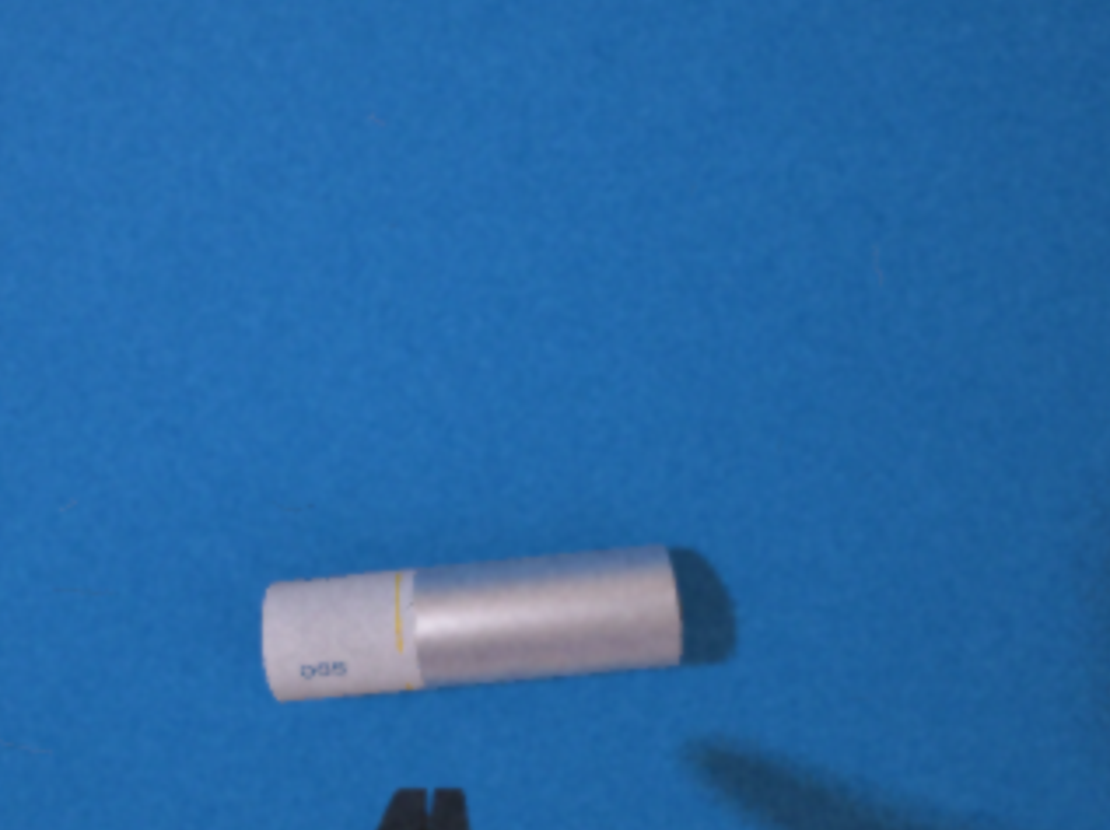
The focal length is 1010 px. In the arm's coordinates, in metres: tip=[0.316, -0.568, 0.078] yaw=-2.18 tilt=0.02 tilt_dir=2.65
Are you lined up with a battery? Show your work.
Battery: pixel (474, 625)
Going straight down, the gripper lands at: (451, 647)
Gap right in the image ≈ 0.004 m
Gap up in the image ≈ 0.004 m
Image right, in the arm's axes = (cos(yaw), sin(yaw)) = (cos(-2.18), sin(-2.18)) = (-0.572, -0.820)
Image up, in the arm's axes = (-sin(yaw), cos(yaw)) = (0.820, -0.572)
Move = gap right · image right + gap up · image up = 0.004 · (-0.572, -0.820) + 0.004 · (0.820, -0.572) = (0.001, -0.006) m
Target = tip + move = (0.316, -0.568) + (0.001, -0.006) = (0.317, -0.574) m
Distance to move = √(0.001² + (-0.006)²) = 0.006 m
Lined up (within 0.02 m)? 0.006 < 0.02, so yes
